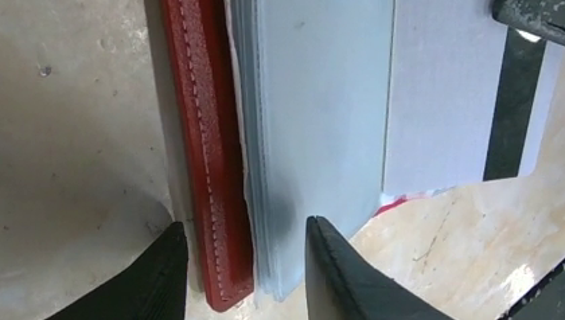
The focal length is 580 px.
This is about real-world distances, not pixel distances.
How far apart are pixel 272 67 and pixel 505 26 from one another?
0.082 m

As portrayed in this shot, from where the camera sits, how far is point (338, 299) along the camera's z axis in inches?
3.94

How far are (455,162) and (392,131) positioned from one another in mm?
31

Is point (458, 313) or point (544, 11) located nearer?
point (544, 11)

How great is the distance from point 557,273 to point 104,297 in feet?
1.029

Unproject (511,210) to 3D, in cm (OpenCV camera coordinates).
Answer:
(10.5, 2.3, 27.3)

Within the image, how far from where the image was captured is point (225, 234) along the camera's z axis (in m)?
0.158

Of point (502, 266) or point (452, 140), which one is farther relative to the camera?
point (502, 266)

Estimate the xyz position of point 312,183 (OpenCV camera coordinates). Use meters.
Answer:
(0.008, 0.006, 0.163)

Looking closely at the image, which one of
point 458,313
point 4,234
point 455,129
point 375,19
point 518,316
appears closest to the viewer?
point 4,234

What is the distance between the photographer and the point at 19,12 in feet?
0.345

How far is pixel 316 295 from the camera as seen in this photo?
126 mm

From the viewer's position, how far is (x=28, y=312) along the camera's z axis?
13.3 centimetres

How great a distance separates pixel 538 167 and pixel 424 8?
140 millimetres

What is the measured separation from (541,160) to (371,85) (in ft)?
0.466

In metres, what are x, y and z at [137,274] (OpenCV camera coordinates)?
(-0.026, 0.021, 0.103)

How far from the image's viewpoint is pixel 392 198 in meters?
0.194

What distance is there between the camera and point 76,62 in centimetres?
11.6

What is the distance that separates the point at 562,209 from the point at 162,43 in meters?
0.257

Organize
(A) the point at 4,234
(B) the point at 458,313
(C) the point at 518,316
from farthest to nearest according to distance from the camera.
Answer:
(C) the point at 518,316, (B) the point at 458,313, (A) the point at 4,234

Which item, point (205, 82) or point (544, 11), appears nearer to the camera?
point (205, 82)

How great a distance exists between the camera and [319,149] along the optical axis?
0.159 m

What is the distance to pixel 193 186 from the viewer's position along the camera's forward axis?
0.146m
